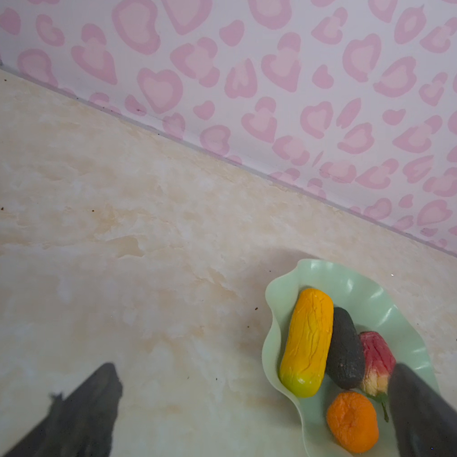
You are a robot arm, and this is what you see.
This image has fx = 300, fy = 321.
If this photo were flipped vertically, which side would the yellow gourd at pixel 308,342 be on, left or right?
right
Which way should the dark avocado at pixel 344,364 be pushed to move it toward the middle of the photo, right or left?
left
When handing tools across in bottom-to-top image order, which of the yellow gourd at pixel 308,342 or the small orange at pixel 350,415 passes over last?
the yellow gourd
